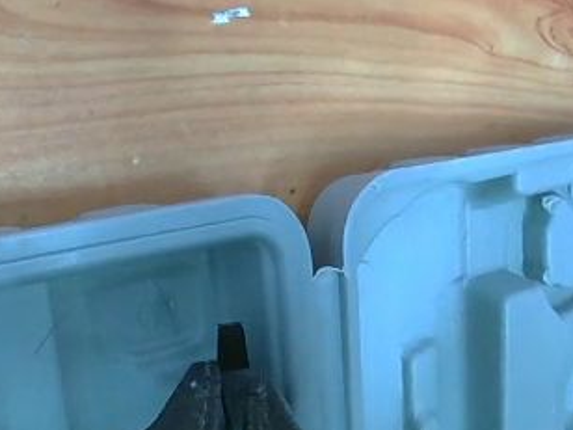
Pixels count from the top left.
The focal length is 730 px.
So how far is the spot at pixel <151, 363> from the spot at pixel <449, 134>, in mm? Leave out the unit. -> 101
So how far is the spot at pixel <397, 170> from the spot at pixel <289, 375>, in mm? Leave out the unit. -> 54
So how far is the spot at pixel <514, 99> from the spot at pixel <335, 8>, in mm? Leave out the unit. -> 66
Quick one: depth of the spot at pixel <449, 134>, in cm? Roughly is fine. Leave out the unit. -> 20
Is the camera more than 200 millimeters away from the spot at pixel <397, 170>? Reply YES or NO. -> NO
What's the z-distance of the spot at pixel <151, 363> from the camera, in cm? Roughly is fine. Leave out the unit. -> 15
